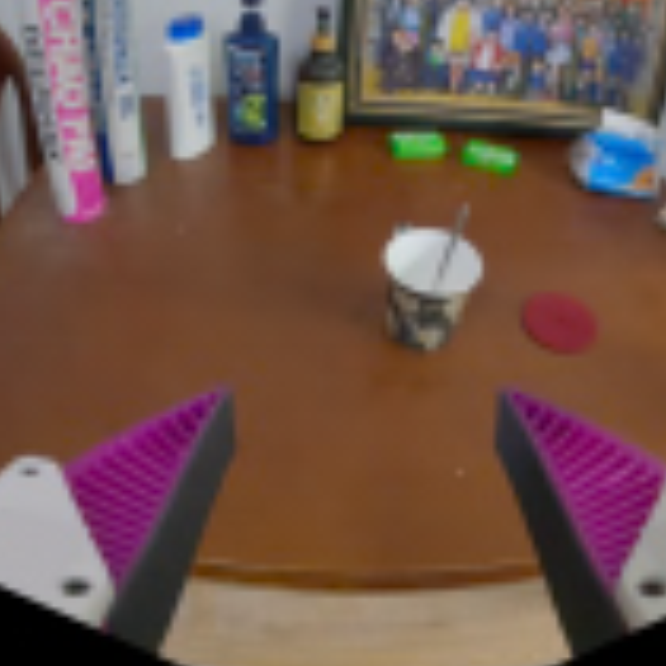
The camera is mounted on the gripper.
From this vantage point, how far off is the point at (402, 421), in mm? 511
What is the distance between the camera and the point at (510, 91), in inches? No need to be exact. 33
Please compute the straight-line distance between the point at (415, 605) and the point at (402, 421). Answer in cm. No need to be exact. 80
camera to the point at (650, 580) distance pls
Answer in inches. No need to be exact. 3
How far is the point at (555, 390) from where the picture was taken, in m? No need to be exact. 0.53
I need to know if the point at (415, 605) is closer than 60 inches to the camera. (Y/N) Y
